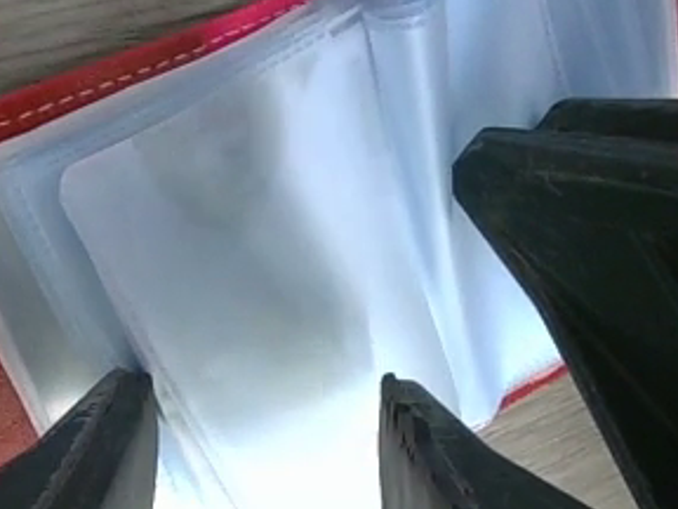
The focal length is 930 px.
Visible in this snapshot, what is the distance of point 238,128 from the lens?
0.141 metres

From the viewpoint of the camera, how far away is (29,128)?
0.131 m

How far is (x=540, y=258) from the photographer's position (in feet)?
0.500

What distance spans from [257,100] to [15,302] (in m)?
0.048

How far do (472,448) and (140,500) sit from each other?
46mm

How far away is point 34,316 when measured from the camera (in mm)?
139

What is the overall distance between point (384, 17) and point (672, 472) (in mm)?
83

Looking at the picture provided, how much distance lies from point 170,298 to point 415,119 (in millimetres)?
50

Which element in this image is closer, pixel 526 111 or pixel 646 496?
pixel 646 496

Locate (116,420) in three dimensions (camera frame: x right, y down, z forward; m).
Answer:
(-0.028, 0.021, 0.115)

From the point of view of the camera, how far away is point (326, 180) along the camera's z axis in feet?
0.495

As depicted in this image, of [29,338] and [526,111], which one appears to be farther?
[526,111]

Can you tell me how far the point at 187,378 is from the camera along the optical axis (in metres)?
0.152

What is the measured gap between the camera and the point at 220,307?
0.493 ft

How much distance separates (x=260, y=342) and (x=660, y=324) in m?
0.063

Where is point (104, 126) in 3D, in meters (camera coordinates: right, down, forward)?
(-0.034, -0.019, 0.134)

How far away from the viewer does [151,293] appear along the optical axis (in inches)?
5.66

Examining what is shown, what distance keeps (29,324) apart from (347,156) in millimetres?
57

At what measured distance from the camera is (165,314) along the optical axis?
0.479ft

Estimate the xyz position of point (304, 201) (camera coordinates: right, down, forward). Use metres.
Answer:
(-0.006, -0.008, 0.150)
